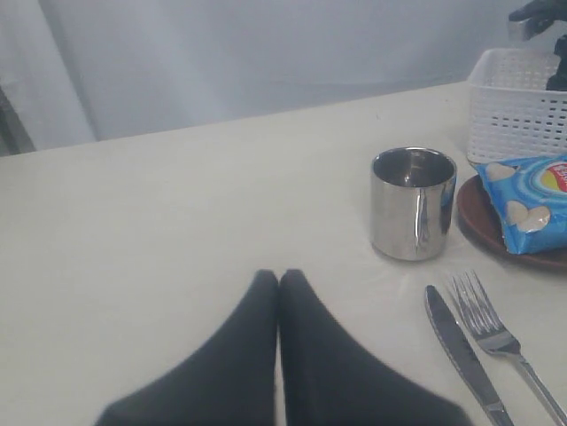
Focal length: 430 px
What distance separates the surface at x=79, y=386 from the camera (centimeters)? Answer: About 32.8 centimeters.
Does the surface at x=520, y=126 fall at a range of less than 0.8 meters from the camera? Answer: yes
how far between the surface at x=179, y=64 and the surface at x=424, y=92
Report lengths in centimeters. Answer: I'd say 40.9 centimeters.
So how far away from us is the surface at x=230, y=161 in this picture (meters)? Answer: Close to 0.590 meters.
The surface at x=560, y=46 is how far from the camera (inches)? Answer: Around 18.5 inches.
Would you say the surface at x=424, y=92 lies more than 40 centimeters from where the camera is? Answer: yes
